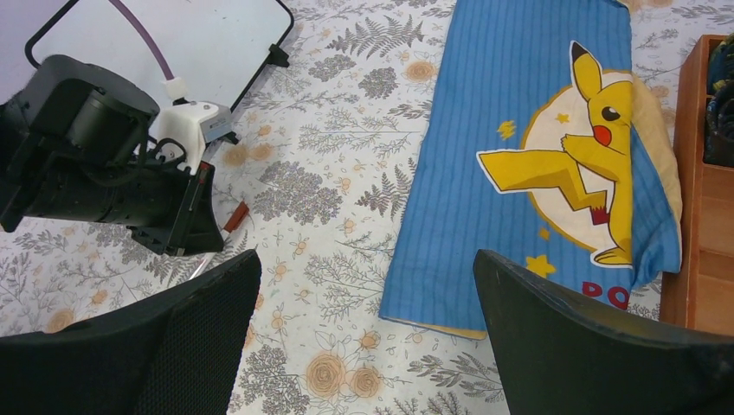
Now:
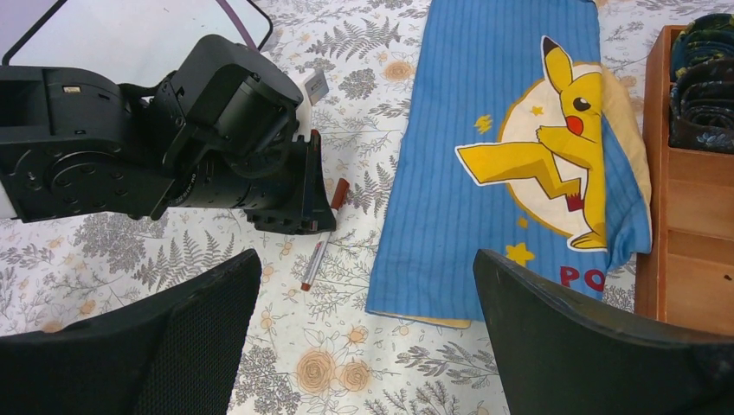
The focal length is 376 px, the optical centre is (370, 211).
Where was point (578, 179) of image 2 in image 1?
[604, 191]
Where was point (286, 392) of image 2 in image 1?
[295, 395]
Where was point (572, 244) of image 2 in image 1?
[596, 259]
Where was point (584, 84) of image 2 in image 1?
[614, 92]
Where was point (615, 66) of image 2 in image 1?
[647, 75]
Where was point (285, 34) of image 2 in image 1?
[305, 28]
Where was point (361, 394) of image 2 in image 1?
[371, 401]
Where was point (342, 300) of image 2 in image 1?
[355, 304]
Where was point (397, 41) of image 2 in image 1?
[420, 40]
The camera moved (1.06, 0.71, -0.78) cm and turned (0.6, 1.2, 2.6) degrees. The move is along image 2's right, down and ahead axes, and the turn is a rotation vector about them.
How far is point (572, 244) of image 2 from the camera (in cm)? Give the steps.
Same point in image 1: (596, 259)
Lens distortion: small
Without the rotation = (596, 259) rotated by (-0.6, -1.2, -2.6) degrees = (588, 252)
Parallax in x = 588 - 572 = 16 px
Pixels from centre = 588 - 370 = 218 px
Depth = (focal length * move right - pixels from centre * move ahead) / parallax = (376 * 1.06 - 218 * (-0.78)) / 16 = (398.56 - (-170.04)) / 16 = 568.6 / 16 = 35.5 cm
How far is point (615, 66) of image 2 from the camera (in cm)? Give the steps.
Same point in image 1: (647, 75)
Lens distortion: small
Without the rotation = (647, 75) rotated by (-0.6, -1.2, -2.6) degrees = (628, 69)
Parallax in x = 628 - 615 = 13 px
Pixels from centre = 628 - 370 = 258 px
Depth = (focal length * move right - pixels from centre * move ahead) / parallax = (376 * 1.06 - 258 * (-0.78)) / 13 = (398.56 - (-201.24)) / 13 = 599.8 / 13 = 46.1 cm
